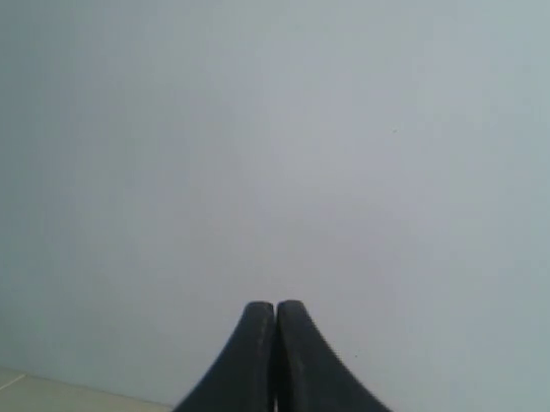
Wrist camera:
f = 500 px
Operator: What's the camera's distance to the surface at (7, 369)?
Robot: The camera is 112.2 centimetres from the surface at (7, 369).
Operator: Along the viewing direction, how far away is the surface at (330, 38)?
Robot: That's 70.0 centimetres.
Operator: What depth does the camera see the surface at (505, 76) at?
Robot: Looks like 63.3 centimetres.
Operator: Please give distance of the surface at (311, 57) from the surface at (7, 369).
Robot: The distance is about 95.7 centimetres.
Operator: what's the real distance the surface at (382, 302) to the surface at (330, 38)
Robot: Close to 39.9 centimetres.
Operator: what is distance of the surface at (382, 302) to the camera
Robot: About 77.0 centimetres.
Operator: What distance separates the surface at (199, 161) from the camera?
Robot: 82.3 centimetres or so.
